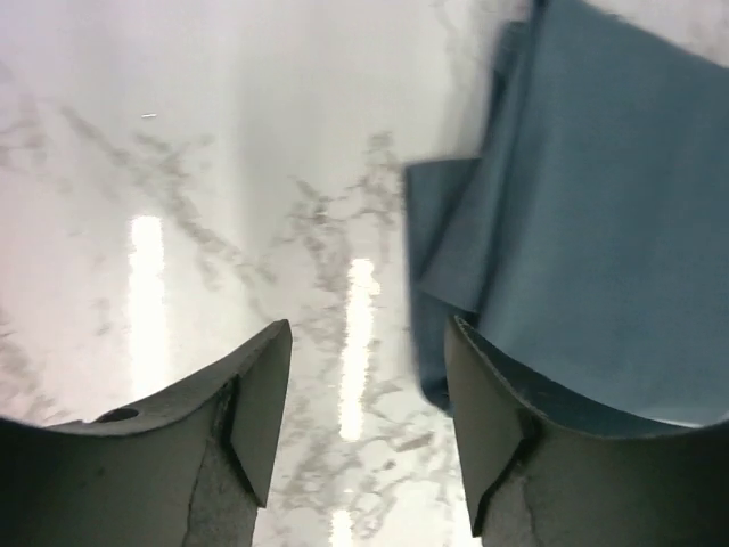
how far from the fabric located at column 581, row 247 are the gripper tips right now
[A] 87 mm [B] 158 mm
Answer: [B] 158 mm
